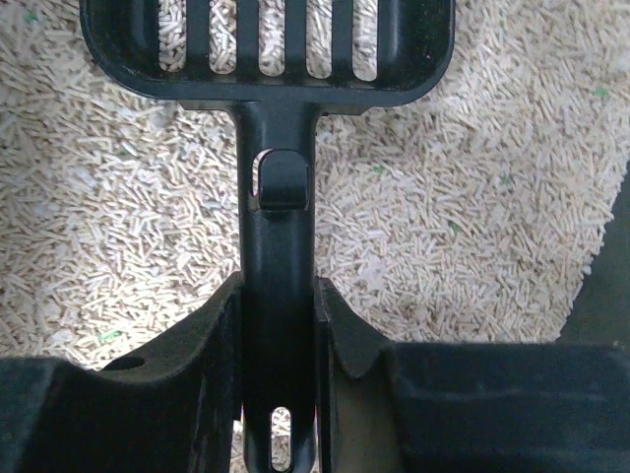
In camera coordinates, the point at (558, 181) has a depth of 16.5 centimeters.
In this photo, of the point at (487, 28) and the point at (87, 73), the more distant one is the point at (487, 28).
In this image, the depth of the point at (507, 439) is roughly 3.1 centimeters.
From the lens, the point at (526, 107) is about 15.9 centimeters away.
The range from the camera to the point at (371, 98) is 12.7 centimeters.
